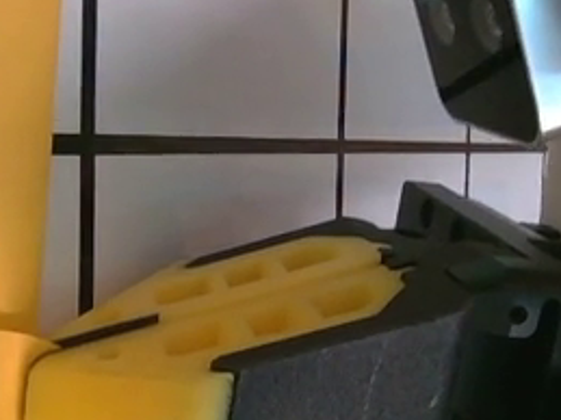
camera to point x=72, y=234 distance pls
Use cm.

16 cm from the camera.

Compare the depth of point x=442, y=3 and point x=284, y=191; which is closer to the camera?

Looks like point x=442, y=3.

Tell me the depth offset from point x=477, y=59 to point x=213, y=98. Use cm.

By about 4 cm.

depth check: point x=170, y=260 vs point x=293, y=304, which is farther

Farther: point x=170, y=260

